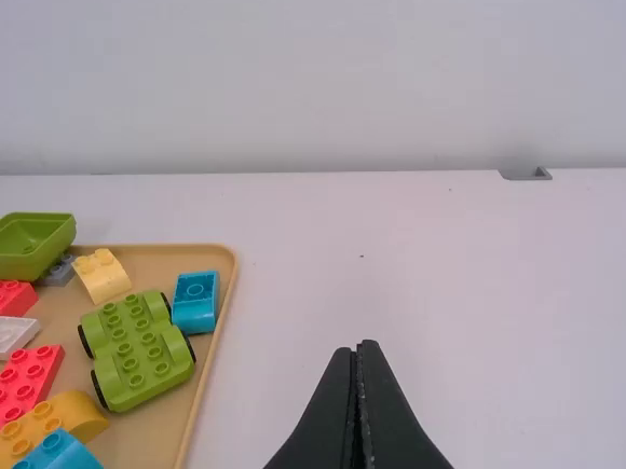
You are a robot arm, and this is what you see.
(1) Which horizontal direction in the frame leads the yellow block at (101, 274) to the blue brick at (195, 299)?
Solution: right
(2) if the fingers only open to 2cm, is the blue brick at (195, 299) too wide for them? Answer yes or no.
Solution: yes
